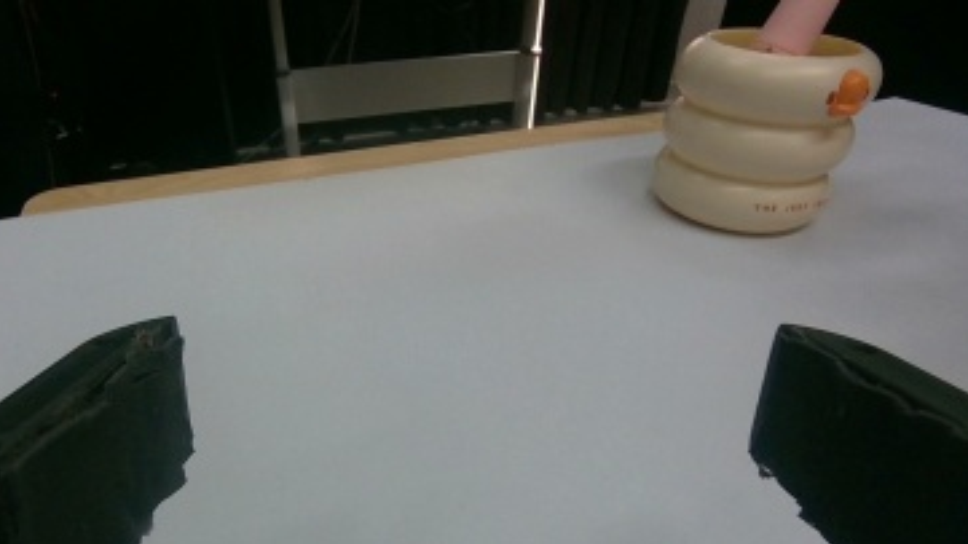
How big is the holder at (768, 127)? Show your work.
True span ≈ 9.7 cm
Opposite edges: (675, 99), (846, 156)
Span in pixels = √((846 − 675)² + (156 − 99)²) = 180 px
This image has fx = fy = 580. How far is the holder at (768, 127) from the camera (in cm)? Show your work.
Depth = focal length × true span ÷ span in pixels = 580 × 9.7 ÷ 180 = 31.3 cm
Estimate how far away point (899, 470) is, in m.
0.07
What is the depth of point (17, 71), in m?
1.03
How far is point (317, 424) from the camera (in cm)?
22.4
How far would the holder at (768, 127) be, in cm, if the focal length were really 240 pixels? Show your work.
Depth = focal length × true span ÷ span in pixels = 240 × 9.7 ÷ 180 = 12.9 cm
